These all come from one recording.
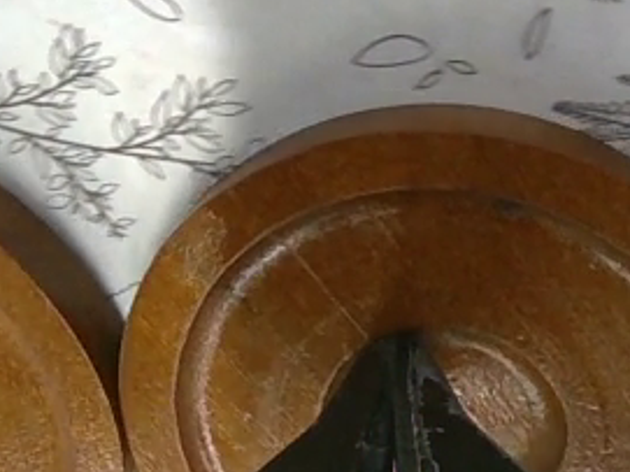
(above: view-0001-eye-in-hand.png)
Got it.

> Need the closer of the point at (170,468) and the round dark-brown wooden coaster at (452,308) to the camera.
round dark-brown wooden coaster at (452,308)
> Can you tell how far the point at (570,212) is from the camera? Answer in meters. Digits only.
0.130
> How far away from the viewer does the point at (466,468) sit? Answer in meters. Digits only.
0.089
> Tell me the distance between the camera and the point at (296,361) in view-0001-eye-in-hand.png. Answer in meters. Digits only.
0.150
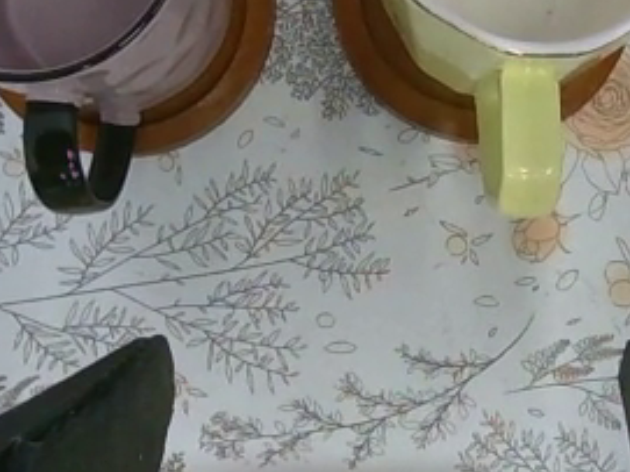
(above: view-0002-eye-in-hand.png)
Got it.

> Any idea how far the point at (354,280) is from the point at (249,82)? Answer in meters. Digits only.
0.080
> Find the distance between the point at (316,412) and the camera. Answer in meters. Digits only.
0.334
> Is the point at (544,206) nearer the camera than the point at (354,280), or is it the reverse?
point at (544,206)
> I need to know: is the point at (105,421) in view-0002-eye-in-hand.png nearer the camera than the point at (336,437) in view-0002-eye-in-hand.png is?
yep
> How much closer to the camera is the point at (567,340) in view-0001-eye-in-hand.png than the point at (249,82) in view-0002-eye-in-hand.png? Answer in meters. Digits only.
0.190
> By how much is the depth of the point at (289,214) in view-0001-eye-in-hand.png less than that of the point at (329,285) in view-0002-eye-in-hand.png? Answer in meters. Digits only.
0.196
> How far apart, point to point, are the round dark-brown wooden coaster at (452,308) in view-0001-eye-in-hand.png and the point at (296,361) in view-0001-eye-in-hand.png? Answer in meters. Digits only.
0.028
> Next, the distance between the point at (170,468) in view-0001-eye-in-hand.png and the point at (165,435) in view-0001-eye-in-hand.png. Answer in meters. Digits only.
0.007
